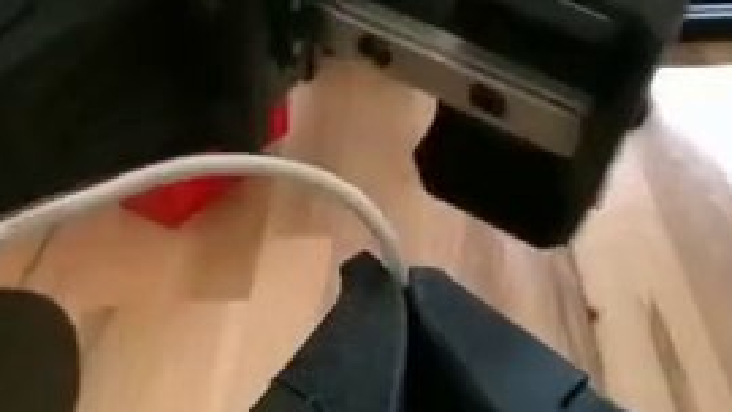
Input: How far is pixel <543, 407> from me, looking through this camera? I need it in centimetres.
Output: Somewhere near 7.0 centimetres.
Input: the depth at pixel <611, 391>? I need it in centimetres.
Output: 39.9 centimetres, roughly.
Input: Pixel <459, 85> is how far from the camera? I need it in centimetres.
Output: Maybe 14.1 centimetres.
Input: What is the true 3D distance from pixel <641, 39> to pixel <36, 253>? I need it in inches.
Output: That's roughly 17.3 inches.
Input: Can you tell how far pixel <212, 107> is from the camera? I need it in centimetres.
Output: Somewhere near 15.4 centimetres.
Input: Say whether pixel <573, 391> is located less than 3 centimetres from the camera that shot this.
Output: No.
